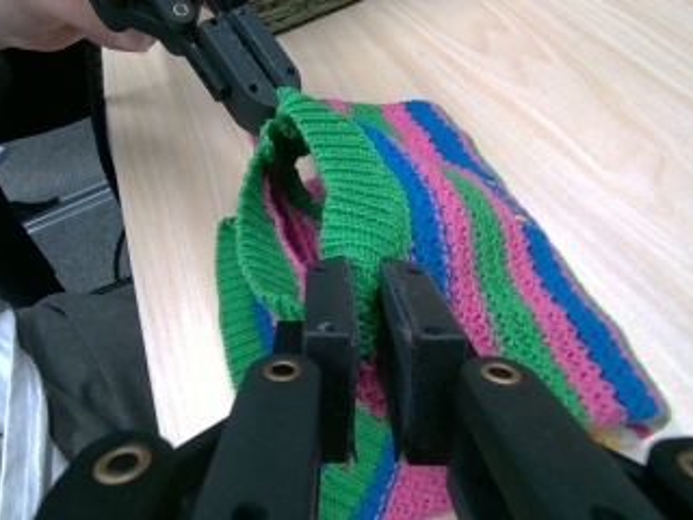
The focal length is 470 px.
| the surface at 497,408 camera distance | 6.1 centimeters |
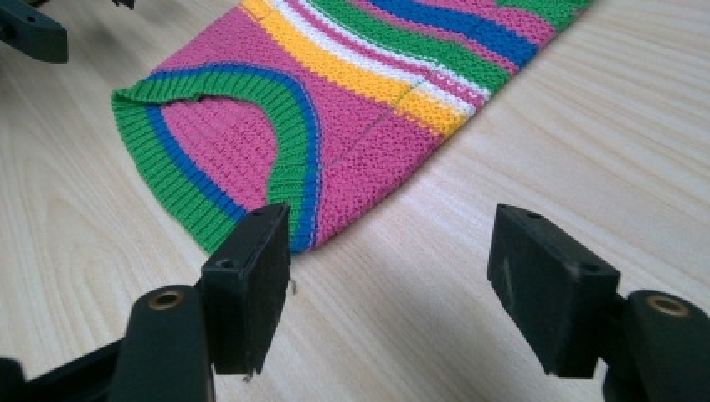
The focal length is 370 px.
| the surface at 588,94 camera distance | 15.2 centimeters |
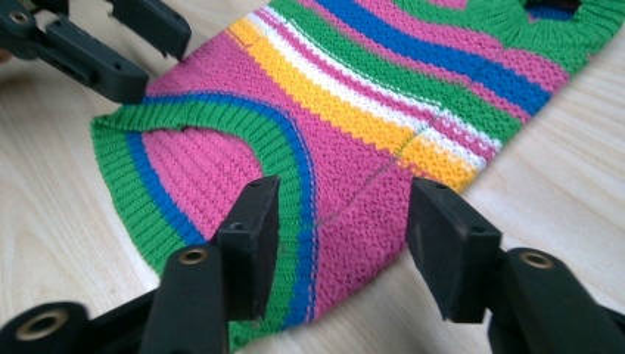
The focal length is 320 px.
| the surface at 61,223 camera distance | 15.7 centimeters |
